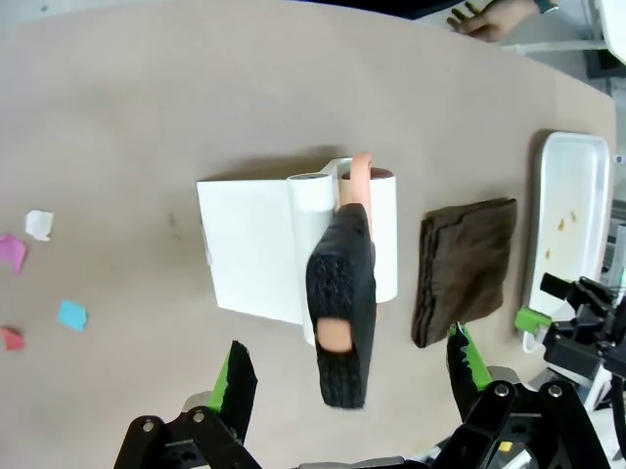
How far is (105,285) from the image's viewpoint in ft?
0.772

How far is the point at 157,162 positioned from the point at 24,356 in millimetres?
200

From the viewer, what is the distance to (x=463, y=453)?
0.229ft

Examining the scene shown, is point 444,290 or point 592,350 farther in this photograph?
point 444,290

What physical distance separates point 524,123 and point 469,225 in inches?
7.27

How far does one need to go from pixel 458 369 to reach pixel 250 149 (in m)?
0.217

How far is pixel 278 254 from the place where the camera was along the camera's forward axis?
23.1 centimetres

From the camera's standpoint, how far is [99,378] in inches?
9.72

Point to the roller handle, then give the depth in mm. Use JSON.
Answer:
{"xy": [360, 184], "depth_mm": 233}

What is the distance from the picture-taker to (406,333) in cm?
39.4

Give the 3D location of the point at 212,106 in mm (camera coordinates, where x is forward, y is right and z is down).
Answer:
(240, -81, -110)

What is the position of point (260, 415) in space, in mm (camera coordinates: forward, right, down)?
(331, -61, 167)

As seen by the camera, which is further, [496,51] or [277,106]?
[496,51]

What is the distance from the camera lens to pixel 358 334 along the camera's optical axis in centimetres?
15.2

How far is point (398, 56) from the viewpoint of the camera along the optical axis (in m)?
0.298

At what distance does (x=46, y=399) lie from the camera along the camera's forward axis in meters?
0.226

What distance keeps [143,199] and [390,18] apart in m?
0.276

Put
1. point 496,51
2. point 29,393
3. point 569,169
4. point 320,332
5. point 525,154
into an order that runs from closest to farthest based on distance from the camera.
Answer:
point 320,332, point 29,393, point 496,51, point 525,154, point 569,169
